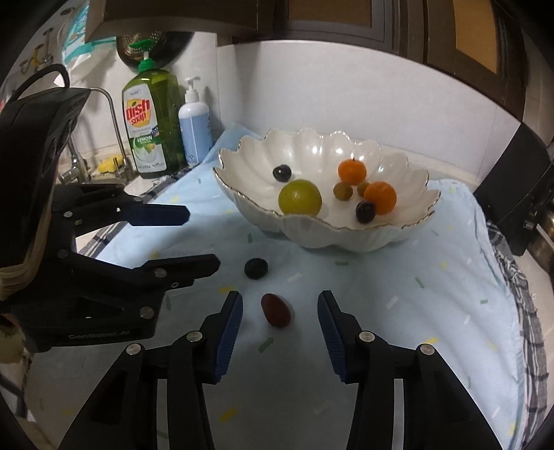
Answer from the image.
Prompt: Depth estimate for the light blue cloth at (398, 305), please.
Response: Maybe 16.9 cm.

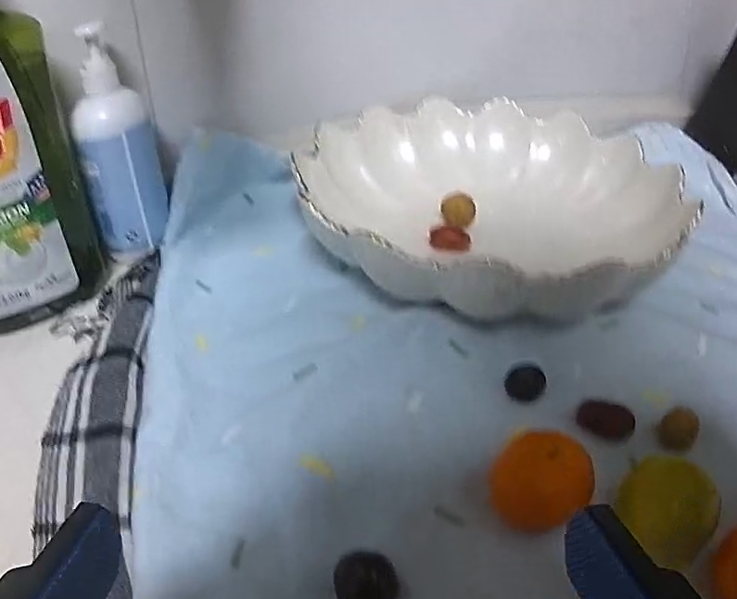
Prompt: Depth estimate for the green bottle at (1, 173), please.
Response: Maybe 29.5 cm.

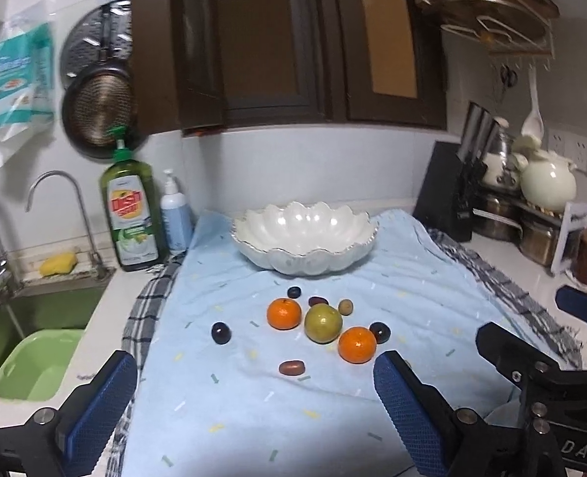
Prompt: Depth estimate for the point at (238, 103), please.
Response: Maybe 74.6 cm.

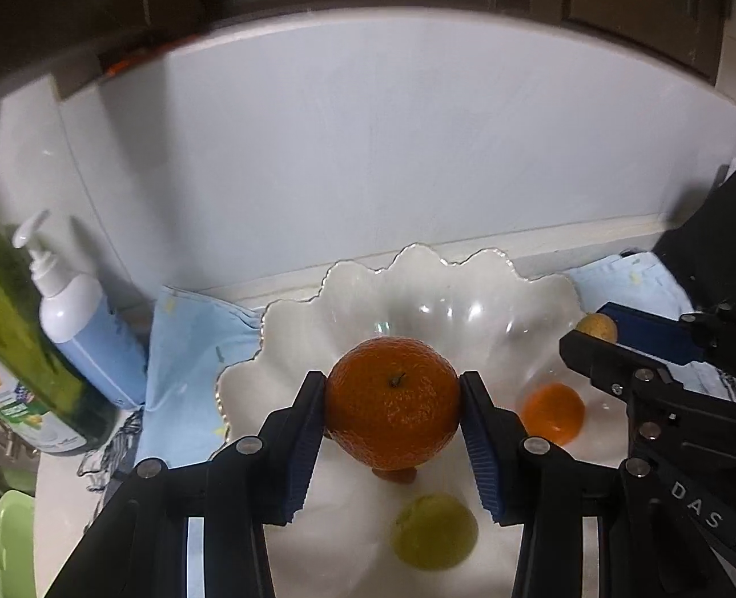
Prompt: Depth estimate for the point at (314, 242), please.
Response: Maybe 26.9 cm.

